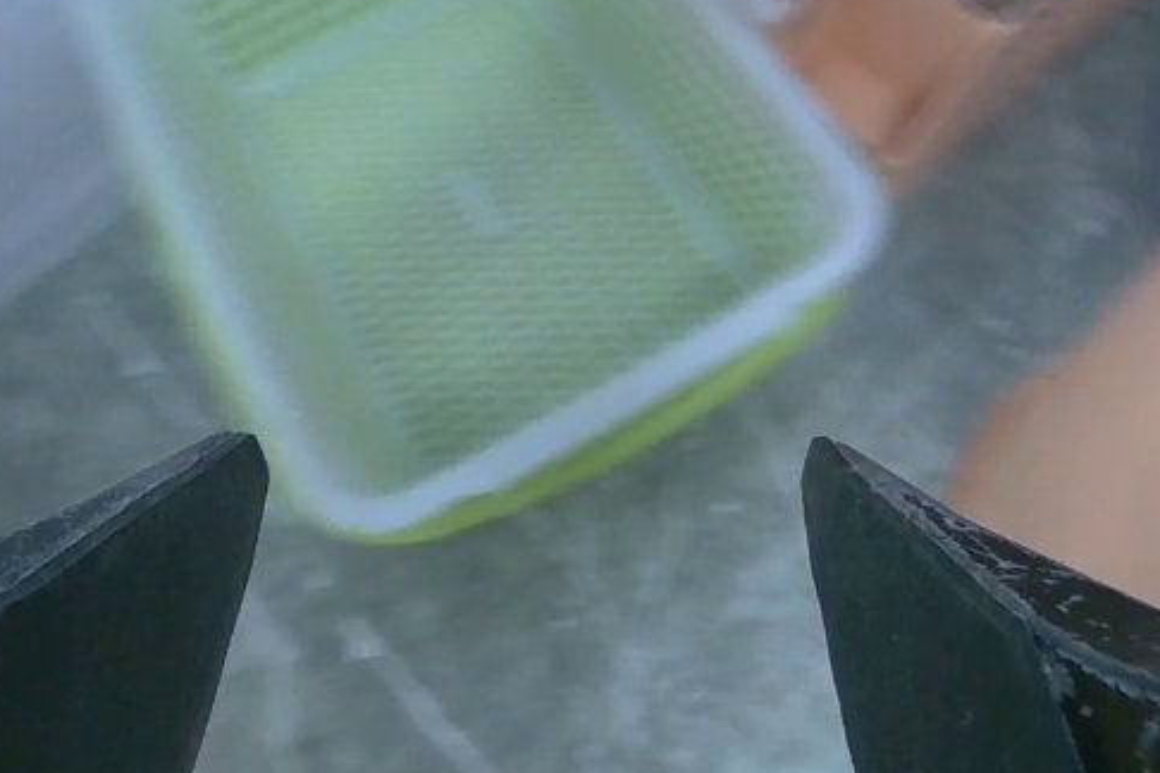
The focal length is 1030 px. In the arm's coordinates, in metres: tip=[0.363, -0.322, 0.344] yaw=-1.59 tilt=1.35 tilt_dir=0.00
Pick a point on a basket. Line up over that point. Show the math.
Basket: pixel (514, 206)
Where the gripper would land: (618, 712)
Gap right in the picture ≈ -0.052 m
Gap up in the picture ≈ 0.250 m
Picture right, in the arm's axes = (cos(yaw), sin(yaw)) = (cos(-1.59), sin(-1.59)) = (-0.019, -1.000)
Picture up, in the arm's axes = (-sin(yaw), cos(yaw)) = (1.000, -0.019)
Move = gap right × picture right + gap up × picture up = -0.052 × (-0.019, -1.000) + 0.250 × (1.000, -0.019) = (0.251, 0.047) m
New position = tip + move = (0.363, -0.322) + (0.251, 0.047) = (0.614, -0.275) m
Length of the move = √(0.251² + 0.047²) = 0.255 m
Lined up already (within 0.02 m)? 0.255 ≥ 0.02, so no
